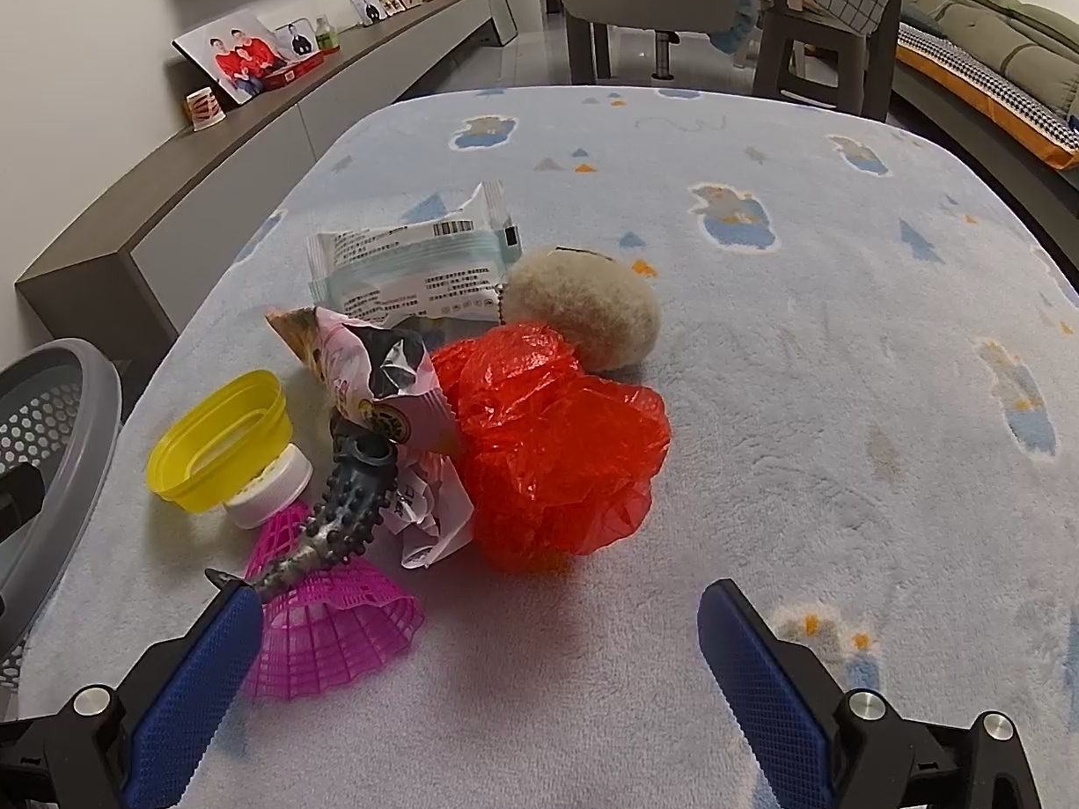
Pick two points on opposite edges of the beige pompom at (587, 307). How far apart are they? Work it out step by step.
Actual size ~ 6.1 cm
Endpoints: (515, 265), (653, 346)
Apparent size = sqrt((653 - 515)**2 + (346 - 265)**2) = 160 px
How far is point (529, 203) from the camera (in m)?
0.329
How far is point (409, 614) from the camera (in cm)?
16.6
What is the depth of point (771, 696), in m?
0.075
